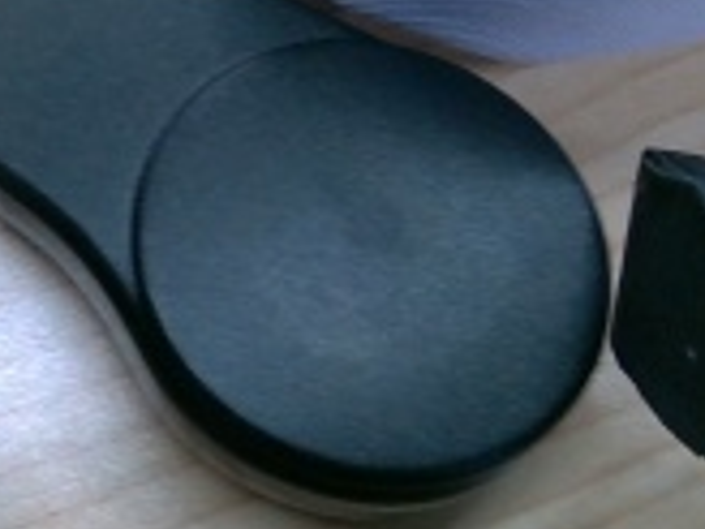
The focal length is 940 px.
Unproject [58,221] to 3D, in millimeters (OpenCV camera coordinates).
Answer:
(-30, -4, 91)

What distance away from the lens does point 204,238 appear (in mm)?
91

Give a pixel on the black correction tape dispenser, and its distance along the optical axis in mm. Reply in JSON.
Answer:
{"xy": [264, 204], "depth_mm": 93}

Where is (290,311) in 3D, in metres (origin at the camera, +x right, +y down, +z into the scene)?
(-0.006, 0.004, 0.090)

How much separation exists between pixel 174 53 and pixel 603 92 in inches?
2.34

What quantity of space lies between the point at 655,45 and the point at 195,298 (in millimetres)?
59

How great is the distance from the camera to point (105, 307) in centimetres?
9.2

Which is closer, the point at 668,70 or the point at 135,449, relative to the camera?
the point at 135,449

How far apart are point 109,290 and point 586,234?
0.147 feet

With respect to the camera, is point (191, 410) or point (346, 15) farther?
point (346, 15)

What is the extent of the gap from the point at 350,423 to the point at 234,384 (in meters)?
0.011

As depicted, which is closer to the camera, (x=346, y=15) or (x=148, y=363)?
(x=148, y=363)

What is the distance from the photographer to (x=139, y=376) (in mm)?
94

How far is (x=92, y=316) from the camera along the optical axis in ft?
0.335

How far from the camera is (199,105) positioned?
0.315ft

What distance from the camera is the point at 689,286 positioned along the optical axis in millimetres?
88

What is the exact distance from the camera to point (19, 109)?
94 mm

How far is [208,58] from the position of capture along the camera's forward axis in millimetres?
101
